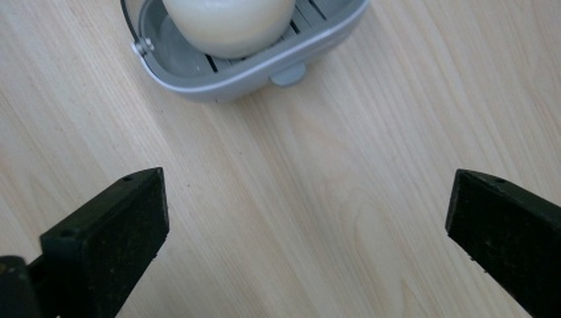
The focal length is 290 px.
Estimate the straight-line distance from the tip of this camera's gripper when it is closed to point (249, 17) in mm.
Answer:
85

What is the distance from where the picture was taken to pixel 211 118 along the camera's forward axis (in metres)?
0.20

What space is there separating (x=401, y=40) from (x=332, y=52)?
0.05 m

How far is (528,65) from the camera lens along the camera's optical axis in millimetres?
219

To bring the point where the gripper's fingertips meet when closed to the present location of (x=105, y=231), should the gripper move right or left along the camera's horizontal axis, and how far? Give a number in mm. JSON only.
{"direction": "left", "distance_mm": 46}

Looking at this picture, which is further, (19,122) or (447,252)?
(447,252)

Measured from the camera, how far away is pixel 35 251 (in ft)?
0.64

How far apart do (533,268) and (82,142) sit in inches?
9.19

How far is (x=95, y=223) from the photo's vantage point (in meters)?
0.06

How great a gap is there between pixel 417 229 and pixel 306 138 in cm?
11.2

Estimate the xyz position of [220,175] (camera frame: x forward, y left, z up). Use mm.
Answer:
(203, 42, -12)

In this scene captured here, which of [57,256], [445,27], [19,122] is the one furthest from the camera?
[445,27]

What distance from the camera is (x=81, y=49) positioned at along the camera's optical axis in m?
0.19

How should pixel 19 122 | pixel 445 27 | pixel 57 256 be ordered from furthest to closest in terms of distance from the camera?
pixel 445 27 > pixel 19 122 > pixel 57 256

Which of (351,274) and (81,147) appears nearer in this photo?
(81,147)

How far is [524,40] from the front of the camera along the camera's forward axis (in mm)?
217

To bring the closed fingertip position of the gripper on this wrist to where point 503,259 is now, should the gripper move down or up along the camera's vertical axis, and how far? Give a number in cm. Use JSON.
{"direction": "down", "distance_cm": 1.8}

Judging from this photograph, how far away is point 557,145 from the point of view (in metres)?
0.23

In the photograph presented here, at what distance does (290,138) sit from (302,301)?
0.403ft

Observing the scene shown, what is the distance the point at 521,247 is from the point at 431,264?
0.18m

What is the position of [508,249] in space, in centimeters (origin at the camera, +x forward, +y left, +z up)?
(6.9, -5.5, -2.2)

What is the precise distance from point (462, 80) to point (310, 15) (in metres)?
0.12

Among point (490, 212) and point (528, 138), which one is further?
point (528, 138)

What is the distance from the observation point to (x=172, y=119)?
19.8cm

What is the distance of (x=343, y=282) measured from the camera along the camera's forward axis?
0.22 m

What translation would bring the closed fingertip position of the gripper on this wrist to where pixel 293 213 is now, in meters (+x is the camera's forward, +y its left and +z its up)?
(0.097, -0.001, -0.034)

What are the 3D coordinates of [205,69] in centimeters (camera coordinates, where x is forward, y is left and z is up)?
(18.5, 4.8, 5.7)
